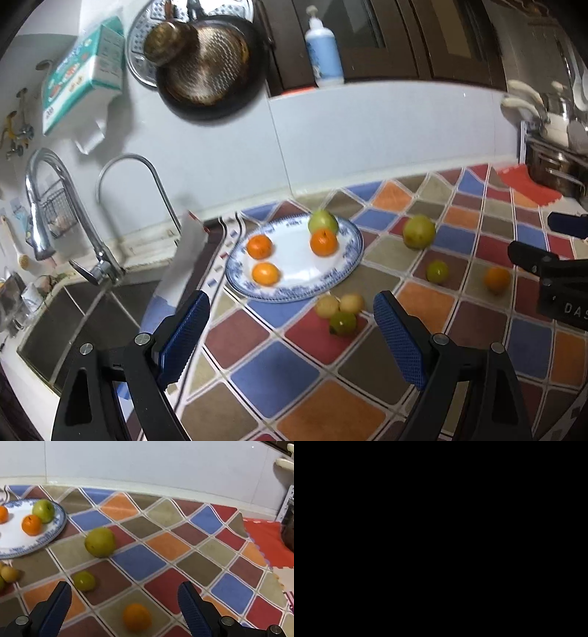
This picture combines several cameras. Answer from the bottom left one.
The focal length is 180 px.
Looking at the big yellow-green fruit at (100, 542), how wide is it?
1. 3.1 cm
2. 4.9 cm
2
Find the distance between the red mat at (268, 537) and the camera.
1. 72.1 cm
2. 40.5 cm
2
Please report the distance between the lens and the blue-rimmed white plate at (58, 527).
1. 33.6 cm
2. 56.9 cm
1
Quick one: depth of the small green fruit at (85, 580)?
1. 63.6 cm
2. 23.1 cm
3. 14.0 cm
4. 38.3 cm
2
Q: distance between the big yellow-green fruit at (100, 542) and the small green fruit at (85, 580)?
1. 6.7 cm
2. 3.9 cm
1
